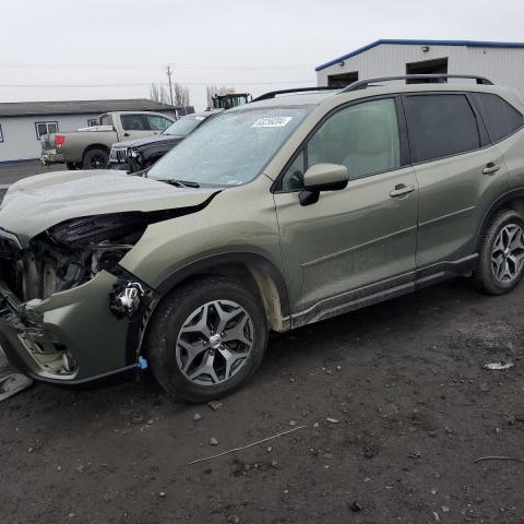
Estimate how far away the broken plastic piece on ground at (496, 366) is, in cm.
359.0
